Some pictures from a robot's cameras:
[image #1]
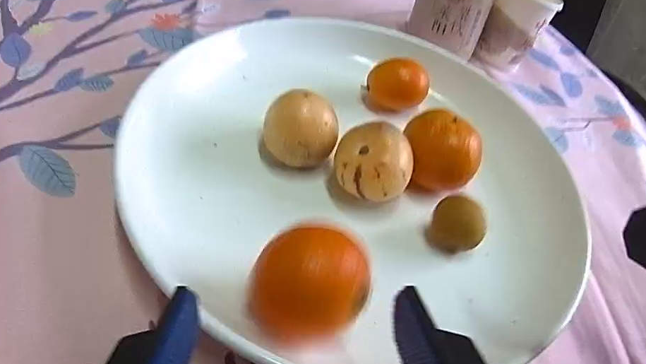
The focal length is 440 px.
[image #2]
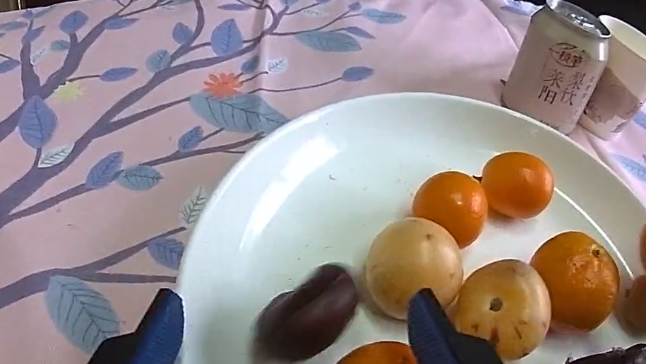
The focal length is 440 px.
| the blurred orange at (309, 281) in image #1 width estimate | 42 millimeters |
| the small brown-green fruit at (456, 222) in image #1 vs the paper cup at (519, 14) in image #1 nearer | the small brown-green fruit |
